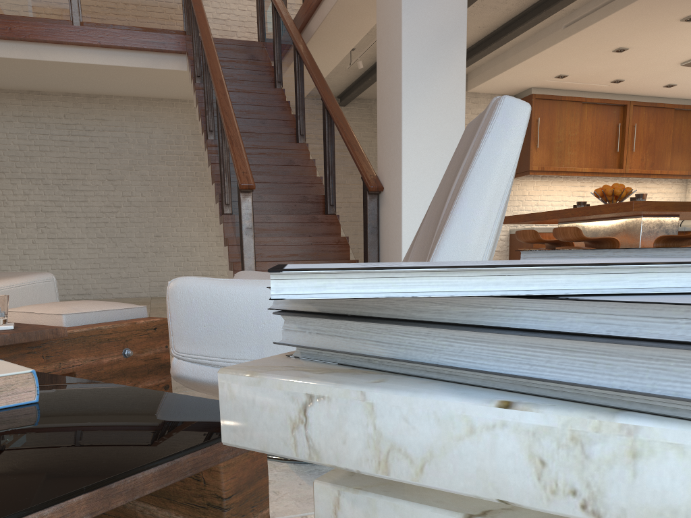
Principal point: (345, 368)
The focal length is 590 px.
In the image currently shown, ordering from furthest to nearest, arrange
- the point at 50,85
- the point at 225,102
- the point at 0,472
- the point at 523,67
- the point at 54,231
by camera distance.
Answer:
the point at 54,231, the point at 50,85, the point at 523,67, the point at 225,102, the point at 0,472

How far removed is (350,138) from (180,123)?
5204mm

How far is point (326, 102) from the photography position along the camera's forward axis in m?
4.88

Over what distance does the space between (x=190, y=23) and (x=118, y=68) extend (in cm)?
106

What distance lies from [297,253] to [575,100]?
5841mm

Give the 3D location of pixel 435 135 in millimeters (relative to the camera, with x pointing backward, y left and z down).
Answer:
(-3805, -583, -1506)

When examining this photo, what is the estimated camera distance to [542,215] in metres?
5.13

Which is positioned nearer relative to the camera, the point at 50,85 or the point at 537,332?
the point at 537,332

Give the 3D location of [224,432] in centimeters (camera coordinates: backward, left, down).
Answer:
(-42, 9, 5)

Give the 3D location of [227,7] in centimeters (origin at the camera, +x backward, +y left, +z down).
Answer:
(-860, 173, -528)

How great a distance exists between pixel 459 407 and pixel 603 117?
32.2 ft

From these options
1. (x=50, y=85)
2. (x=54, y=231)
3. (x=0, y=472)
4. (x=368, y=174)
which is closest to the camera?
(x=0, y=472)

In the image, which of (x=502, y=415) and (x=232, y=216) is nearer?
(x=502, y=415)

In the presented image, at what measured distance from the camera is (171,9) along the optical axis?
23.4ft

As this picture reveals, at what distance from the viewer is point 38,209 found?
327 inches

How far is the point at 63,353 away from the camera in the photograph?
1878 mm

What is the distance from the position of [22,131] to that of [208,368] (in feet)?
28.0

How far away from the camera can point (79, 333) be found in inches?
75.6

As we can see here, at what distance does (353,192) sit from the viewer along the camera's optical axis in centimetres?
454

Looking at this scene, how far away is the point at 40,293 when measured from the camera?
2761 mm

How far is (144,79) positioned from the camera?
7649 mm

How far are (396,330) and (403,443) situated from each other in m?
0.08

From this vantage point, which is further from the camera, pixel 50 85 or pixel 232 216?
pixel 50 85
